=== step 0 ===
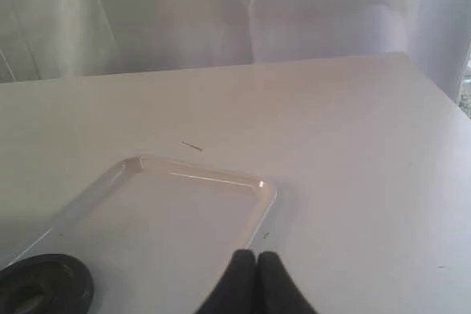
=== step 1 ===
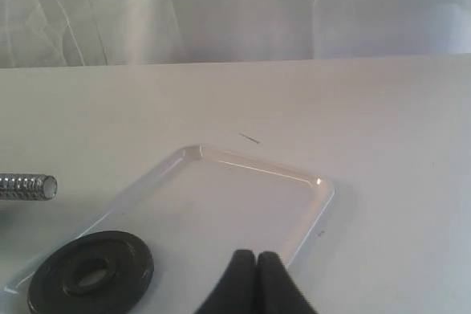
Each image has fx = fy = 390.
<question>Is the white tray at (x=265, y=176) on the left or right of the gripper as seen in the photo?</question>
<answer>right</answer>
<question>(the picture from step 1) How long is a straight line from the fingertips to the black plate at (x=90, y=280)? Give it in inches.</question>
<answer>10.0</answer>
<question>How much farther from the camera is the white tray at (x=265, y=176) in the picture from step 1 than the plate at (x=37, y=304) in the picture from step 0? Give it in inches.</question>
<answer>4.3</answer>
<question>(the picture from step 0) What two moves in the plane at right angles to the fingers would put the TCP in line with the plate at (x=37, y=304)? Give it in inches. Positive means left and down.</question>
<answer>(6.6, 5.3)</answer>
